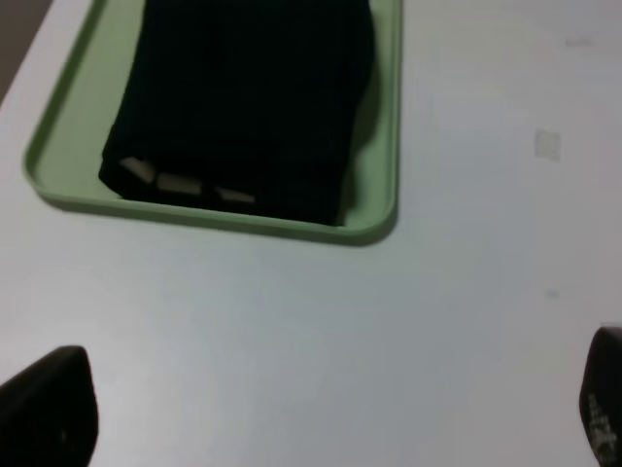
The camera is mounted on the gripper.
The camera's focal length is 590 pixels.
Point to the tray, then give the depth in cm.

379,186, 43.8 cm

